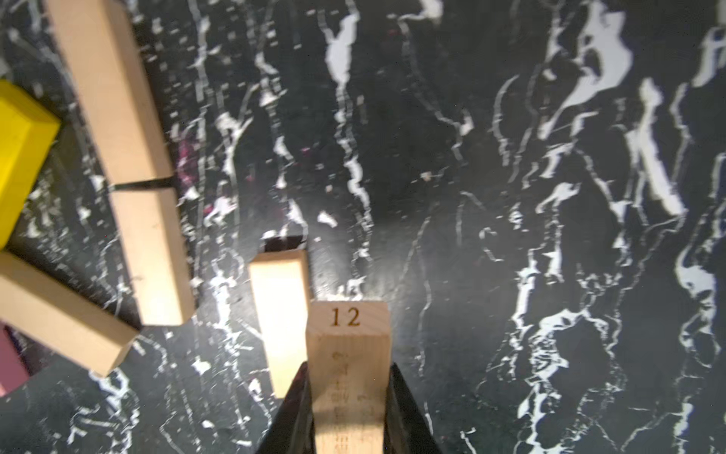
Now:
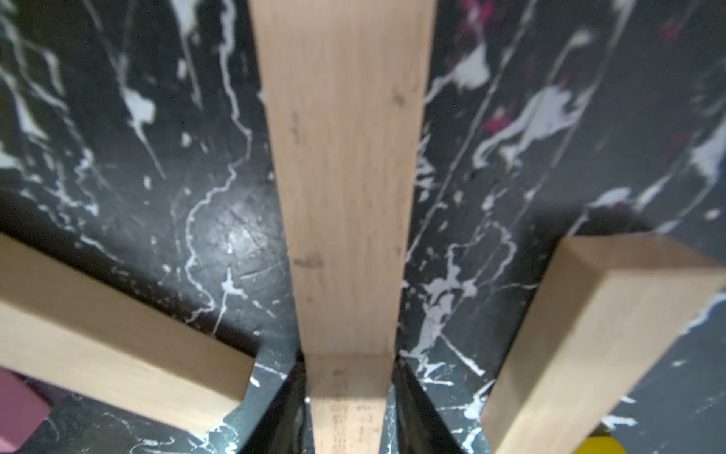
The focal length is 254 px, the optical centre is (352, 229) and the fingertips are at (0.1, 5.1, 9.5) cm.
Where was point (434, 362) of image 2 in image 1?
[235, 331]
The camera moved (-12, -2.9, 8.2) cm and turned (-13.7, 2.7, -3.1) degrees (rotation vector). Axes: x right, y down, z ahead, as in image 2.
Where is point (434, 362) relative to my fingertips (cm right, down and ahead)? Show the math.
In image 1: (235, 331)
Lens distortion: small
Without the rotation = (235, 331) rotated by (13.7, -2.7, 3.1) degrees = (224, 261)
Parallax in x = 224 - 434 = -210 px
Pixels from centre = 224 - 352 = -128 px
Depth = (focal length * move right - pixels from centre * move ahead) / parallax = (254 * (-12) - (-128) * 8.2) / (-210) = (-3048 - (-1049.6)) / (-210) = -1998.4 / (-210) = 9.5 cm
Right of the camera ≈ 3.1 cm
Down from the camera ≈ 4.6 cm
From the fingertips = (right, down, depth) - fingertips = (3.1, 4.6, 9.5) - (0.1, 5.1, 9.5) = (3.0, -0.5, 0.0) cm
Between the fingers? maybe
